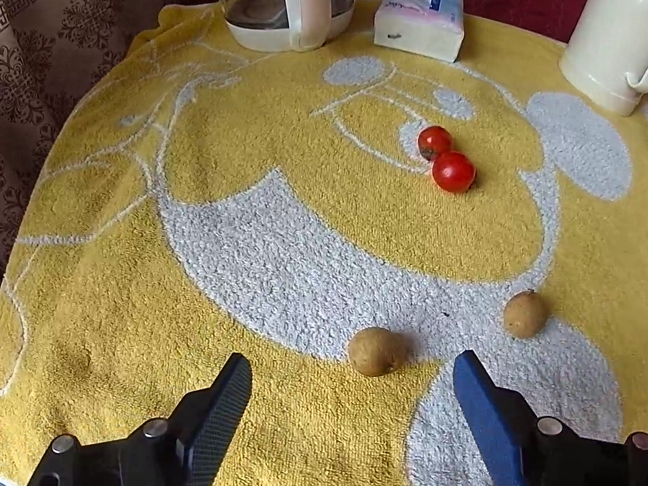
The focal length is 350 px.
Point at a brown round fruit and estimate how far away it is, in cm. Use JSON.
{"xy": [376, 351], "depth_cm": 16.4}
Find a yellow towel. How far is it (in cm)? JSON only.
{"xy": [224, 199], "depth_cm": 22.7}
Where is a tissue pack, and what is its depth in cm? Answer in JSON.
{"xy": [419, 17], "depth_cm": 28.4}
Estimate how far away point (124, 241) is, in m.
0.20
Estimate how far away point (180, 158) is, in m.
0.24
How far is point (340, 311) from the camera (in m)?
0.20
